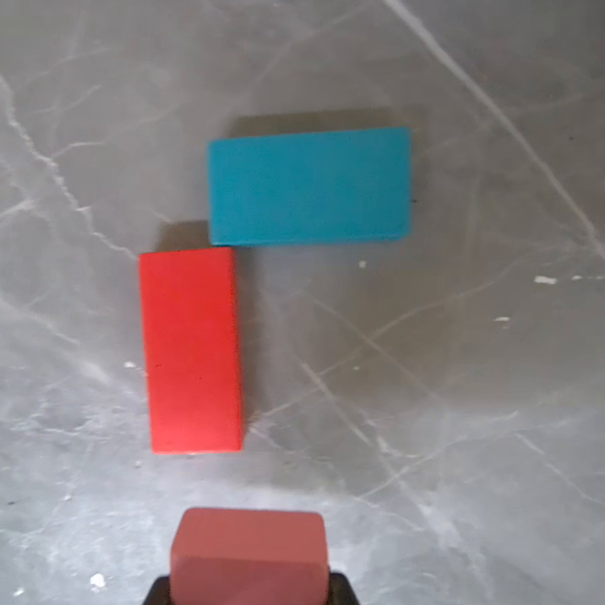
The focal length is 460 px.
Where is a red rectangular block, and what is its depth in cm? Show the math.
Pixel: (187, 281)
Edge pixels: (145, 354), (239, 348)
Span in pixels = √((239 - 145)² + (354 - 348)²) = 94 px
Physical span ≈ 3.0 cm
Distance from the camera = focal length × physical span / span in pixels = 460 × 3.0 / 94 = 14.7 cm
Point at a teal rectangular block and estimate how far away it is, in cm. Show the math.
Pixel: (310, 187)
Edge pixels: (209, 194), (410, 182)
Span in pixels = √((410 - 209)² + (194 - 182)²) = 201 px
Physical span ≈ 6.0 cm
Distance from the camera = focal length × physical span / span in pixels = 460 × 6.0 / 201 = 13.7 cm
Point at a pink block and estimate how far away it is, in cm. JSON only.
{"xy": [251, 569], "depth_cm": 8.2}
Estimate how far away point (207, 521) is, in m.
0.091
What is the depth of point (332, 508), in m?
0.162
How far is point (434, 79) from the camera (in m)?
0.147
